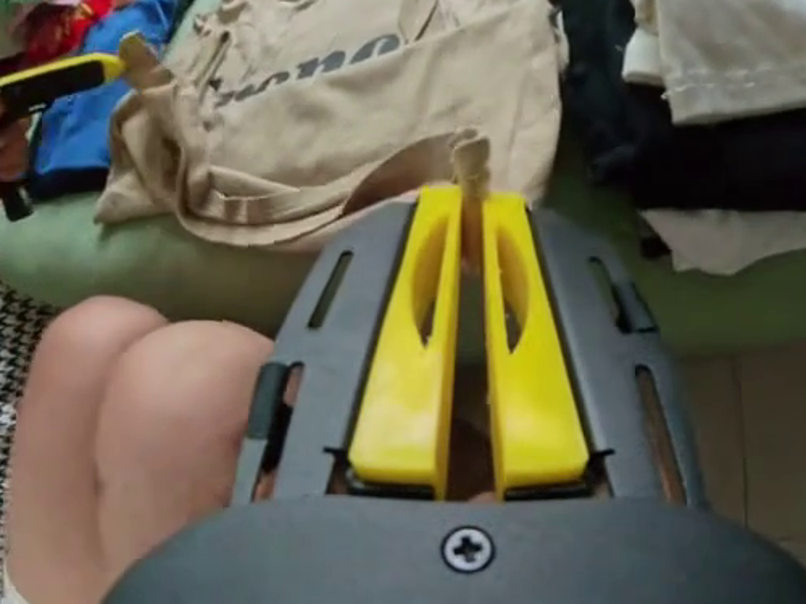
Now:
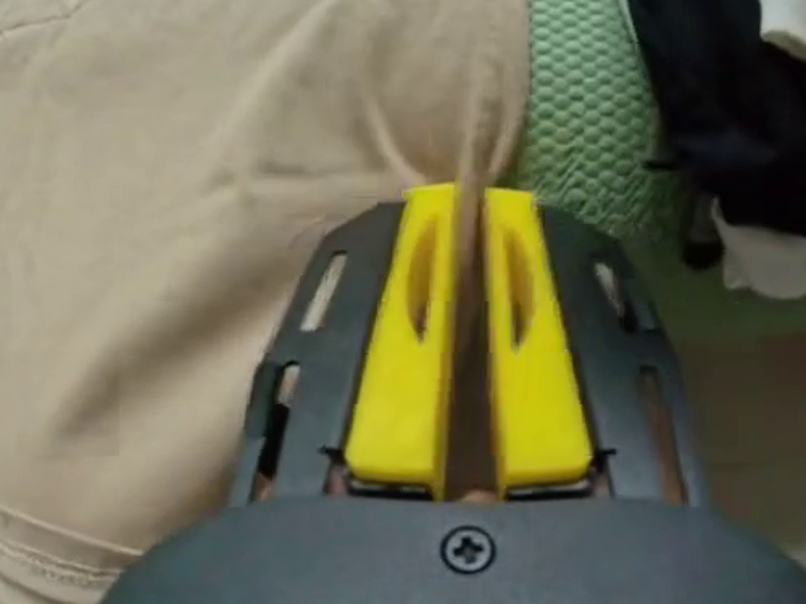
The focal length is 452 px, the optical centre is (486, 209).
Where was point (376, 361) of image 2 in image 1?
moved
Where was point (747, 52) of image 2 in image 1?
[624, 92]
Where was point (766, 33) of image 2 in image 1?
[626, 76]
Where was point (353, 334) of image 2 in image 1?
moved
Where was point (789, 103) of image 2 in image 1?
[645, 115]
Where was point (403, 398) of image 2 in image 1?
moved
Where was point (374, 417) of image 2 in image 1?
moved
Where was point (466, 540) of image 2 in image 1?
on the gripper
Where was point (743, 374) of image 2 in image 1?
out of view
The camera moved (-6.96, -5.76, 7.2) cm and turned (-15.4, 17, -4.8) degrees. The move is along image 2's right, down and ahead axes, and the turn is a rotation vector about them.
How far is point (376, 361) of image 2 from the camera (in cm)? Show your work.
Same point in image 1: it moved, so can't triangulate
Estimated depth: about 7.4 cm
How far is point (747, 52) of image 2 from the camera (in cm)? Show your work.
Same point in image 1: (624, 92)
Lens distortion: too large to triangulate
Estimated depth: about 12.1 cm
